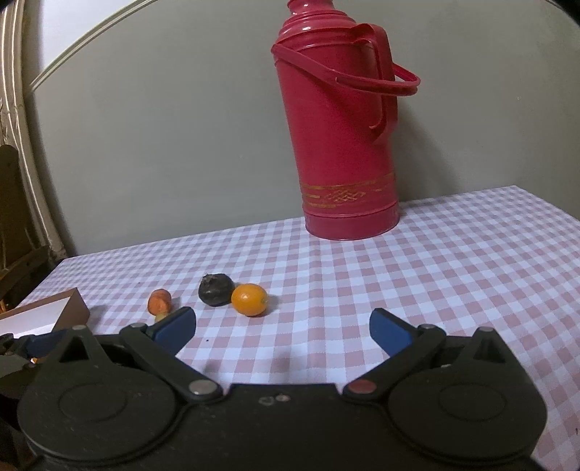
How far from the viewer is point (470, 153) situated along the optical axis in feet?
1.365

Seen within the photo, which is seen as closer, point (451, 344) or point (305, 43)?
point (451, 344)

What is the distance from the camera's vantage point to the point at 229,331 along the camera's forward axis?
0.248m

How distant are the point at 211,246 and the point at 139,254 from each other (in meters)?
0.171

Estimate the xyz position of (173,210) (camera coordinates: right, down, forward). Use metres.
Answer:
(-0.235, -0.074, 0.543)

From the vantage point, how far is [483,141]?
0.399 metres

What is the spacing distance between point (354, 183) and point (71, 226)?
0.752 metres

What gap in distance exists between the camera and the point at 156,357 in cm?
6.8

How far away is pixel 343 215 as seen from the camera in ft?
1.164

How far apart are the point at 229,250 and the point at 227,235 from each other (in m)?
0.068

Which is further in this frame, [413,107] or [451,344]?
[413,107]

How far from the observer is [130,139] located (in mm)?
483

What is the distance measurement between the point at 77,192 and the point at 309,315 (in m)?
0.676

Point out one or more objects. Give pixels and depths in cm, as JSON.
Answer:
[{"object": "orange fruit", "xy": [249, 300], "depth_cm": 25.1}, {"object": "red thermos", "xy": [341, 145], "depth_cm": 31.6}]

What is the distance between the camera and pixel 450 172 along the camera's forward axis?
0.440 metres

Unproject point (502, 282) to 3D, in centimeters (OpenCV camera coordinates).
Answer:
(22.5, 3.9, 20.8)

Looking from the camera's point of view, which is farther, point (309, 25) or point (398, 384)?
point (309, 25)

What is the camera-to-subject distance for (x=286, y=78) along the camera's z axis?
12.14 inches
